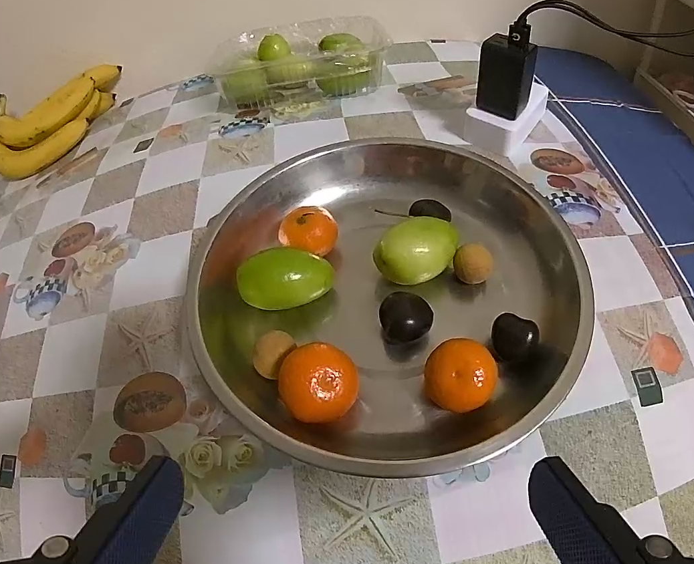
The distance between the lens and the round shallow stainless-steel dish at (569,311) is 20.9 cm.
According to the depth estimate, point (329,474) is 19.0 cm from the camera.
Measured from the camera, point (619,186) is 30.5 cm away.
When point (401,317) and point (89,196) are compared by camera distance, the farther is point (89,196).
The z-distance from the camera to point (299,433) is 18.1 cm.
